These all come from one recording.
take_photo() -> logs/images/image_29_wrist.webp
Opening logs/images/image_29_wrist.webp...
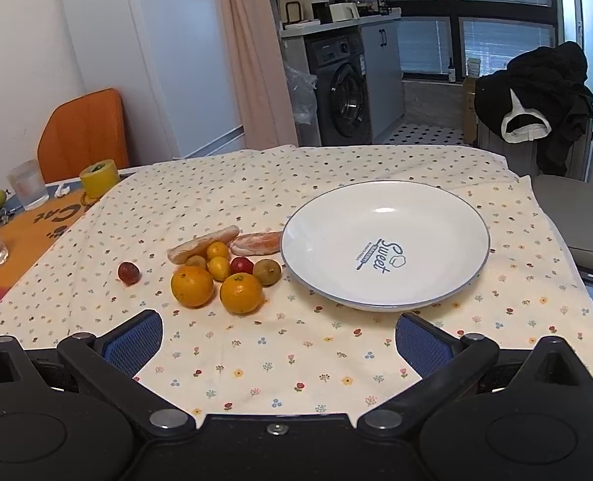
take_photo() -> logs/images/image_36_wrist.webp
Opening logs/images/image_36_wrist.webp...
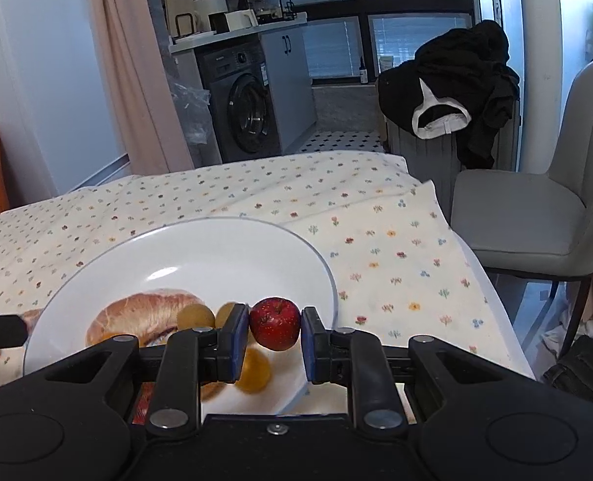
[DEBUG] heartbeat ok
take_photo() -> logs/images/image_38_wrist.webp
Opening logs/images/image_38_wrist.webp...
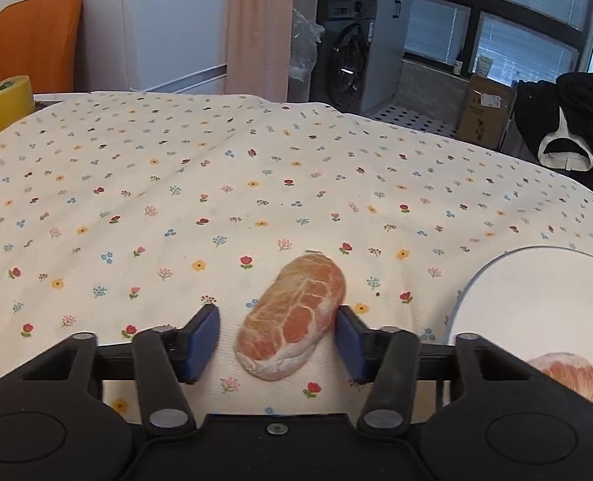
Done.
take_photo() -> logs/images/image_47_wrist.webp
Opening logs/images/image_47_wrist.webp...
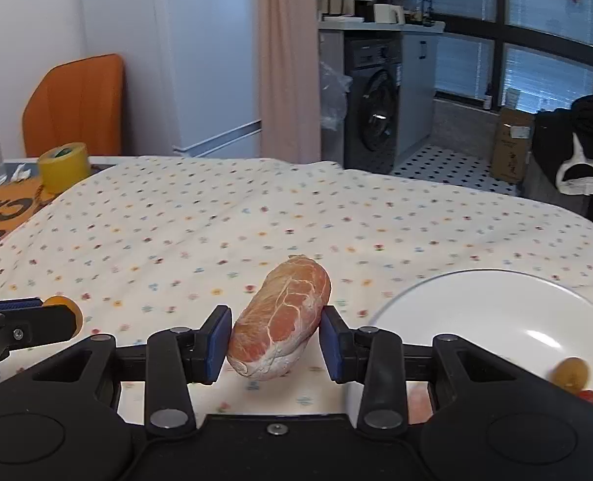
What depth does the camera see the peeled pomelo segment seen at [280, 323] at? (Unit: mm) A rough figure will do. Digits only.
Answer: 129
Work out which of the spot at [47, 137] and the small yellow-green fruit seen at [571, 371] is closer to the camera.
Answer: small yellow-green fruit seen at [571, 371]
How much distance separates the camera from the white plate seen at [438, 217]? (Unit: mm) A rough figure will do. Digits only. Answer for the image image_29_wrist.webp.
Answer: 383
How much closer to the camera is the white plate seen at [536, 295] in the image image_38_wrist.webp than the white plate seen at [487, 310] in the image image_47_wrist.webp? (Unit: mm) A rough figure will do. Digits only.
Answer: 58
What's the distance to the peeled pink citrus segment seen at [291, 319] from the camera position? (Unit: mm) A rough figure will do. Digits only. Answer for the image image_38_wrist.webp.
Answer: 134
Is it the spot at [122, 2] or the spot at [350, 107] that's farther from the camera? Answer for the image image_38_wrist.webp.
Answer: spot at [350, 107]
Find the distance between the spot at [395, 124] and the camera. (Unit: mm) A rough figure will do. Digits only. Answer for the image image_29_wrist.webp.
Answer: 2608
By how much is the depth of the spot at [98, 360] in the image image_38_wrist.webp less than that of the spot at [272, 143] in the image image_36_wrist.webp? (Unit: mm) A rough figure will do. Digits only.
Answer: 2024
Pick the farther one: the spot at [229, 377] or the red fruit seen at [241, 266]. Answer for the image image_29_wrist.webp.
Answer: red fruit seen at [241, 266]
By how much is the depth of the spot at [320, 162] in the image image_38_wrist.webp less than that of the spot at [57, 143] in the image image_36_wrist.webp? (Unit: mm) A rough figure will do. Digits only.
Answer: 618
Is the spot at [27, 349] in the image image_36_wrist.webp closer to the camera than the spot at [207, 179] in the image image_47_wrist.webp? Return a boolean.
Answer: true
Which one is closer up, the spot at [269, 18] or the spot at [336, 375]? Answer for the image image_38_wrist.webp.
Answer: spot at [336, 375]
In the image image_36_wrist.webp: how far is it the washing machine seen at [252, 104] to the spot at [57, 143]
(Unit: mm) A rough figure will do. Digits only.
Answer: 1158
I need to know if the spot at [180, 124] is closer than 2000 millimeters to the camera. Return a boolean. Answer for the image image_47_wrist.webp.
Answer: true
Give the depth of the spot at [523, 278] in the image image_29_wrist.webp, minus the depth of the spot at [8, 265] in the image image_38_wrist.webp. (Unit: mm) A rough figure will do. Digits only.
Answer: 130
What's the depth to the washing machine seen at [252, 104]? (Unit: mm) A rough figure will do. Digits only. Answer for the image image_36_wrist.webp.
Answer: 1859
